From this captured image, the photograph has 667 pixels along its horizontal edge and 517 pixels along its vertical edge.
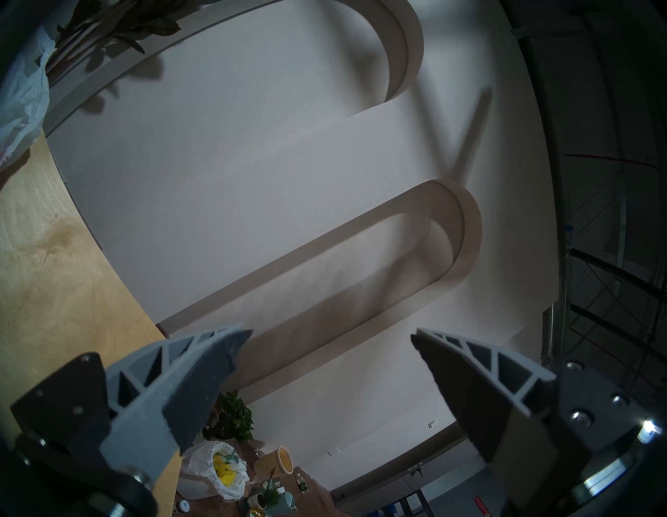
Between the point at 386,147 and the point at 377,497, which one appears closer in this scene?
the point at 386,147

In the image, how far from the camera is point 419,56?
129.0cm

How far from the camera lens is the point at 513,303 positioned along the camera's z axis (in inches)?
78.89

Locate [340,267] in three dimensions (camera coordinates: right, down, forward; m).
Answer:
(0.073, 0.072, 1.714)

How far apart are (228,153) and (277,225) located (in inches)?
19.09

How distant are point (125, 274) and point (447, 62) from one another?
84.64 inches

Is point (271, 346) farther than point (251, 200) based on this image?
Yes

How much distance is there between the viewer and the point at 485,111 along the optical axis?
56.86 inches

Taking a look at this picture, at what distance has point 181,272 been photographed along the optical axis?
1.283m

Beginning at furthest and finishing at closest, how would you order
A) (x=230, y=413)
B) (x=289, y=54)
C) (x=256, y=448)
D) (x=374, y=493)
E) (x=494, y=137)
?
1. (x=374, y=493)
2. (x=256, y=448)
3. (x=494, y=137)
4. (x=230, y=413)
5. (x=289, y=54)

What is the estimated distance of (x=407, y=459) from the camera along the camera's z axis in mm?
2623

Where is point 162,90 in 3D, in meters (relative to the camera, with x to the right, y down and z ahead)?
(-0.896, -0.891, 1.169)

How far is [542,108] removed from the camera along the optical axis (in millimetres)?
1589

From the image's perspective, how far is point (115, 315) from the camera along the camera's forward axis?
0.343 metres

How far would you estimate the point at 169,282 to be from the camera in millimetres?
1281

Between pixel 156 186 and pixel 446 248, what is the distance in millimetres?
1963

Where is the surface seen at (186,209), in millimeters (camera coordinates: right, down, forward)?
(-712, -235, 1209)

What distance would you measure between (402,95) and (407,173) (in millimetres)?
425

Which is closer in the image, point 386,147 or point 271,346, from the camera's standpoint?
point 386,147

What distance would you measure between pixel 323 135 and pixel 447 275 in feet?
4.467

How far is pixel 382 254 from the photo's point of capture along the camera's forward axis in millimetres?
1764

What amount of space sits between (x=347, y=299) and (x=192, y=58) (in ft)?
5.706

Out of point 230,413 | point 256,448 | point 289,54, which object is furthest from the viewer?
point 256,448
